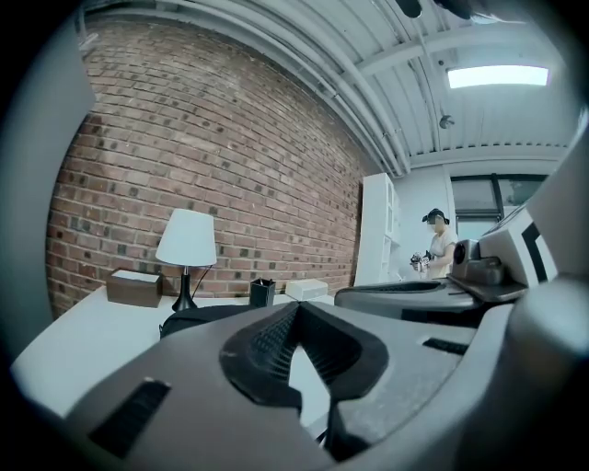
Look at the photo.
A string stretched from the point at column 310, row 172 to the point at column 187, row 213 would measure eighty-five centimetres.
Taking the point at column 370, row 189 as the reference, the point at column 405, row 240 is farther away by seventy-five centimetres.
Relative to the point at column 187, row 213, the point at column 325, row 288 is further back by forty-eight centimetres.
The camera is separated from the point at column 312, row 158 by ninety-eight centimetres.
